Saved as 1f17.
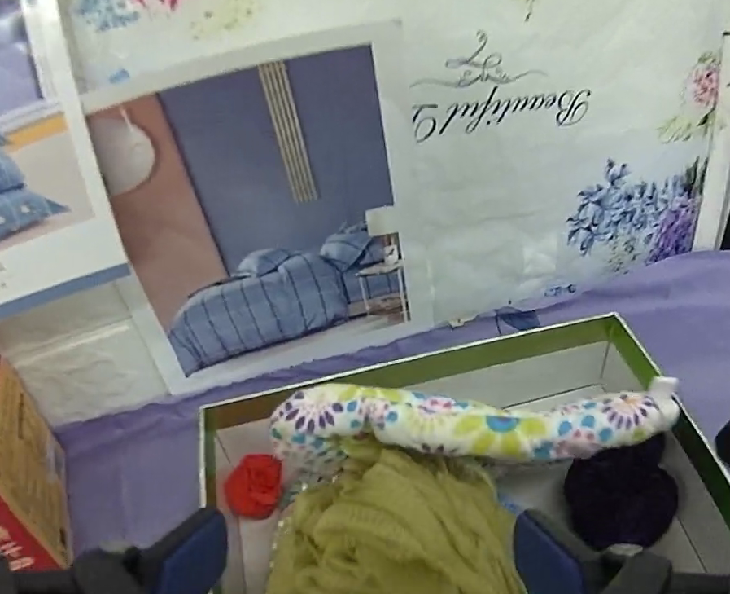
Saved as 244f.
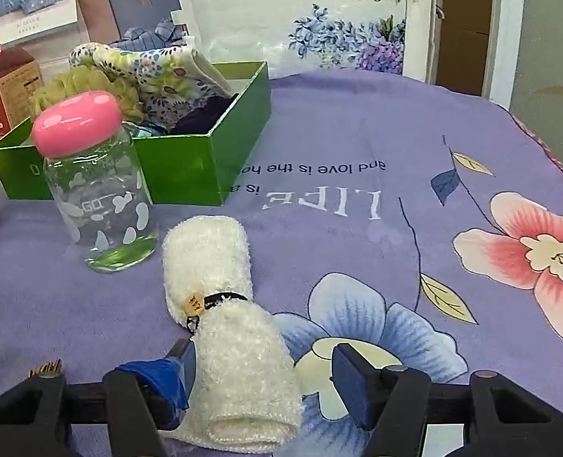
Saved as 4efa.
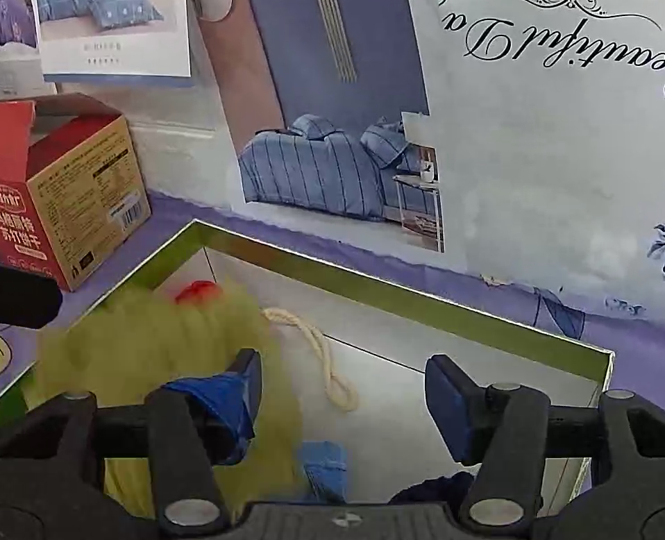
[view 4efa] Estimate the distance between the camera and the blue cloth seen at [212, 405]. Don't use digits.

Ten centimetres

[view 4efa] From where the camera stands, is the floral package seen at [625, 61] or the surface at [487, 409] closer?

The surface at [487, 409]

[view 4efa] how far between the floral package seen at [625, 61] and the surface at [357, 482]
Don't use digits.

Twenty-six centimetres

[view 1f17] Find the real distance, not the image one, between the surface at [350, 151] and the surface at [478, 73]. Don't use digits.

Ten centimetres

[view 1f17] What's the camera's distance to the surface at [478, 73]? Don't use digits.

Thirty-six centimetres

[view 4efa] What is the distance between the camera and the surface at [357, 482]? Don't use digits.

Twenty-six centimetres

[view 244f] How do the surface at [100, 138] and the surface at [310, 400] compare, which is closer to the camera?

The surface at [310, 400]

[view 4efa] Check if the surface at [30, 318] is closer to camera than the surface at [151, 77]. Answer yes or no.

Yes

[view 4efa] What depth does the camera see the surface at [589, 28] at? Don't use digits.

Twenty-two centimetres

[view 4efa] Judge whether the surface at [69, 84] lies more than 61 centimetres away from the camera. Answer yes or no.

No

